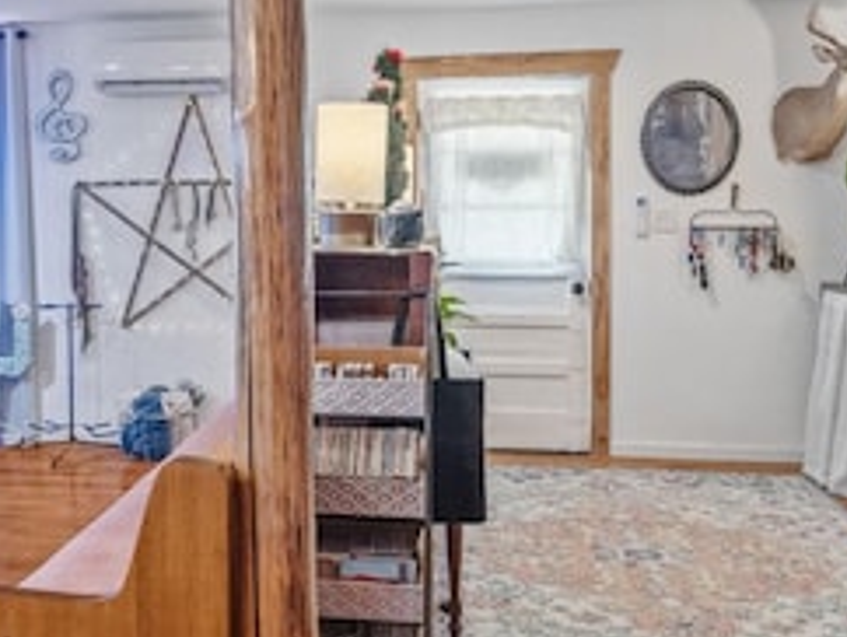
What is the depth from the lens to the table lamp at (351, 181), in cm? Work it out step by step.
Edge pixels: (352, 100), (348, 245)
Physical span across the line of sight ~ 40.4 cm
Span in pixels = sqrt((352 - 348)**2 + (245 - 100)**2) = 145 px
Focal length ~ 1090 px
Depth = focal length * physical span / span in pixels = 1090 * 40.4 / 145 = 303.7 cm
